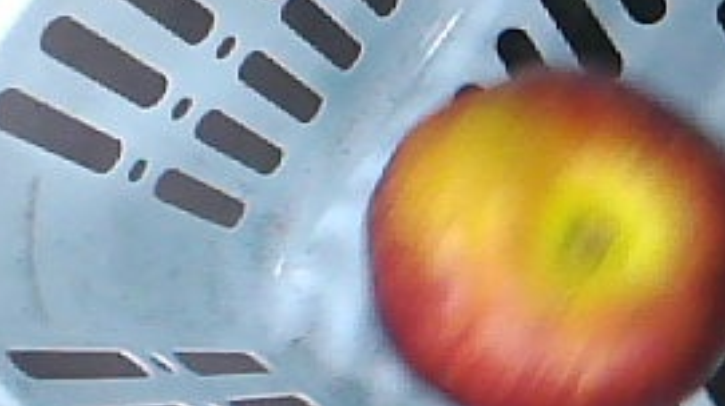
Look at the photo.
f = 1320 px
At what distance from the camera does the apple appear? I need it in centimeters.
approx. 25.8 centimetres
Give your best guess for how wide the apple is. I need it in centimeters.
approx. 7.5 centimetres
